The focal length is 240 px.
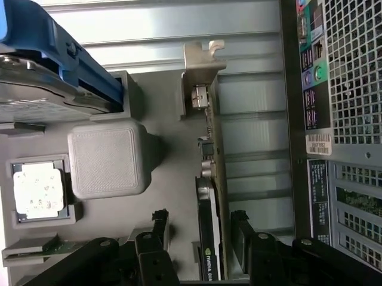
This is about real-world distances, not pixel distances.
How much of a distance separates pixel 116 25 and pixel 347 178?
253 mm

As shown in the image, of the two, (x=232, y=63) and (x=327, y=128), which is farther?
(x=232, y=63)

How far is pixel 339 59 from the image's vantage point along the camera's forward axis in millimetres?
165

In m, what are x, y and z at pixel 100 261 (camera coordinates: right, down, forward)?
(-0.034, 0.044, 0.089)

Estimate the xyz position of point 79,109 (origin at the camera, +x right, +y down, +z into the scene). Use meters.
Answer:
(-0.075, -0.025, 0.160)

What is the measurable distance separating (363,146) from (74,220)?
0.235 metres

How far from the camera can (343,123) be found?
6.52 inches

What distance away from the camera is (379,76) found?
13.3cm

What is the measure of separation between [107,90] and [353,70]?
0.161 meters

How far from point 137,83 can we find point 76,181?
159 mm

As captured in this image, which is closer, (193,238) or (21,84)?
(21,84)

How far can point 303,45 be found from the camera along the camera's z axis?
0.206 meters

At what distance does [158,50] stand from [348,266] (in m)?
0.221

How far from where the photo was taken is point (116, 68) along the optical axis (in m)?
0.231

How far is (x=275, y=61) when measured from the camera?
232mm

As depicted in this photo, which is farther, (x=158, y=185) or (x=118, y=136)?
(x=158, y=185)

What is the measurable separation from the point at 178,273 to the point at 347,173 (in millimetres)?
180

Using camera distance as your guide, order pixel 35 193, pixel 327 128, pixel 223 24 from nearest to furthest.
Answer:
pixel 327 128, pixel 35 193, pixel 223 24

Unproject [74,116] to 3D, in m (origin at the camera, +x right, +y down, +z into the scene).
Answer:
(-0.095, -0.024, 0.191)

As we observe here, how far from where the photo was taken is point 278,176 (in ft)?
0.769

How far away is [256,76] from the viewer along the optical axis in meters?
0.232

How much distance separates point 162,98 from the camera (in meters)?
0.228

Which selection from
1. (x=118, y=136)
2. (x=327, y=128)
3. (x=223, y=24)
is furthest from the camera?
(x=223, y=24)
